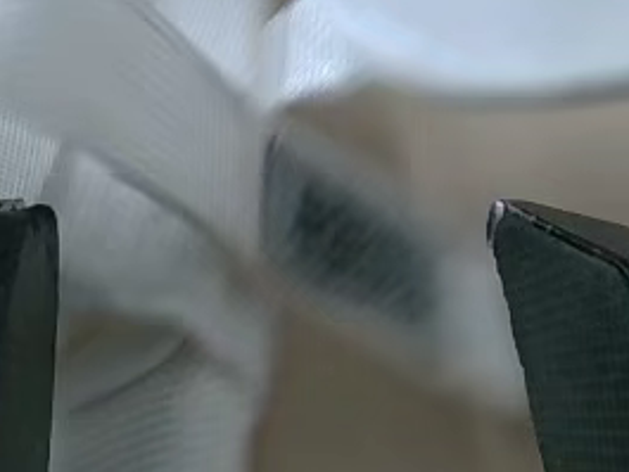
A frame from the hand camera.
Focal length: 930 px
Input: From the camera's point of view, how much farther is the surface at column 335, row 72 than the surface at column 22, row 96?
Output: 2.7 centimeters.
Input: Would you say the surface at column 599, row 468 lies more than 19 centimeters from where the camera is? Reply YES or NO.
Output: NO.
Input: Camera-to-surface at column 53, row 271 range?
Output: 8.5 centimeters.
Input: Checking: how far is the surface at column 46, row 297 from my camera right now?
Output: 8.4 centimeters.
Input: depth of the surface at column 212, row 207
Output: 10.3 centimeters.
Input: Distance between the surface at column 599, row 468 and the surface at column 46, row 297 please
Output: 5.0 centimeters.
